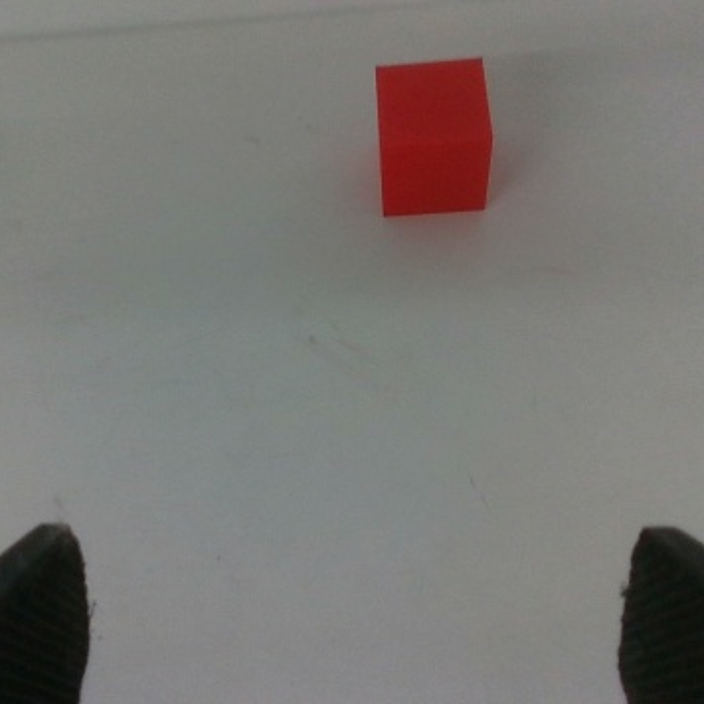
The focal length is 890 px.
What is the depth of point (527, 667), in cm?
32.6
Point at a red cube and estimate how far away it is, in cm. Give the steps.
Location: (434, 93)
Edge pixels: (431, 63), (439, 211)
Size in the image = √((439 − 431)² + (211 − 63)²) = 148 px
Actual size ≈ 6.8 cm
Depth = focal length × actual size ÷ size in the image = 890 × 6.8 ÷ 148 = 40.9 cm
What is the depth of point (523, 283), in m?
0.41
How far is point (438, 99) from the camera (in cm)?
40.4
